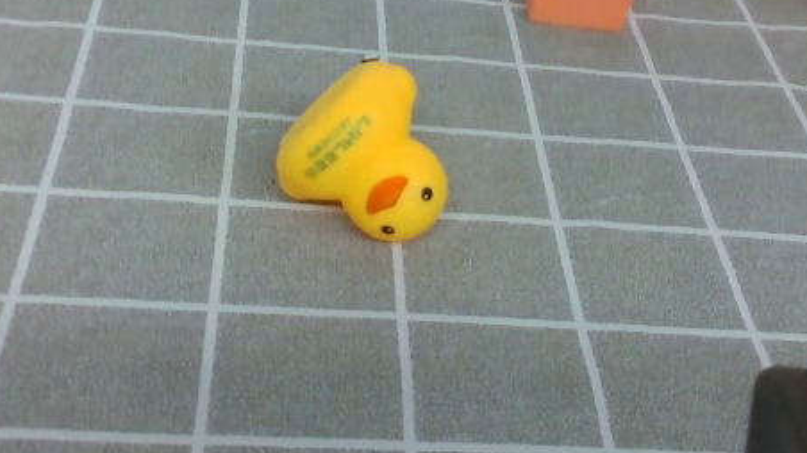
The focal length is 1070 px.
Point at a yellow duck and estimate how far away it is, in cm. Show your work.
Position in the image: (363, 161)
Edges: (305, 112), (446, 181)
Span in pixels = sqrt((446 - 305)^2 + (181 - 112)^2) = 157 px
True span: about 4.5 cm
Depth = focal length * true span / span in pixels = 1070 * 4.5 / 157 = 30.7 cm
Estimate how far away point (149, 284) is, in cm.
28.5
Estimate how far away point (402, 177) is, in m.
0.30
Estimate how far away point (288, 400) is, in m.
0.26
